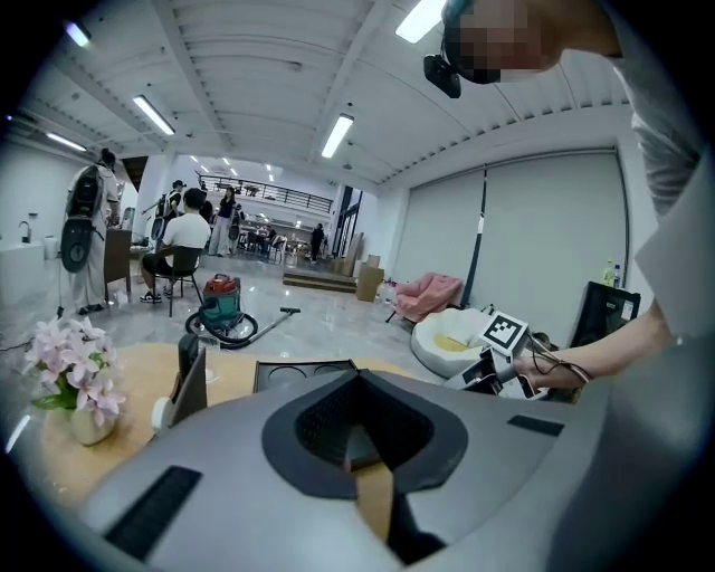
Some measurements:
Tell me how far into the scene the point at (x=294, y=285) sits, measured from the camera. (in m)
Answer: Somewhere near 3.47 metres.
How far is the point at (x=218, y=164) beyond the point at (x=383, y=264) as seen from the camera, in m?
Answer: I'd say 0.83 metres.
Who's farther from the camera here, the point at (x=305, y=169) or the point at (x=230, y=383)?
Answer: The point at (x=305, y=169) is further.
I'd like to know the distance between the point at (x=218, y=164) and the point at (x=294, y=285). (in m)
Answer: Close to 6.18 metres.
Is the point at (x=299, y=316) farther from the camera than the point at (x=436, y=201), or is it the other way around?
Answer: The point at (x=436, y=201) is further.
